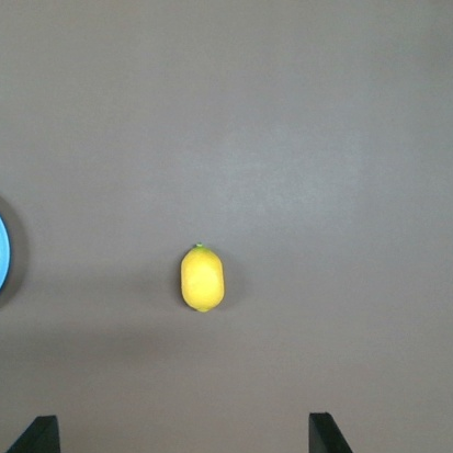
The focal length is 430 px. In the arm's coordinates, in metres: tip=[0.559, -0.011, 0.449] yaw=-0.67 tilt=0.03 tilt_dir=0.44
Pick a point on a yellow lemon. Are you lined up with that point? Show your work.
Yellow lemon: pixel (202, 265)
Going straight down, the gripper lands at: (197, 285)
Error right in the image ≈ 0.006 m
Error up in the image ≈ 0.024 m
Image right, in the arm's axes = (cos(yaw), sin(yaw)) = (cos(-0.67), sin(-0.67)) = (0.784, -0.621)
Image up, in the arm's axes = (-sin(yaw), cos(yaw)) = (0.621, 0.784)
Move = error right × image right + error up × image up = 0.006 × (0.784, -0.621) + 0.024 × (0.621, 0.784) = (0.020, 0.015) m
Goal = tip + move = (0.559, -0.011) + (0.020, 0.015) = (0.579, 0.004) m
Distance to move = √(0.020² + 0.015²) = 0.025 m
Lined up (within 0.02 m)? 0.025 ≥ 0.02, so no
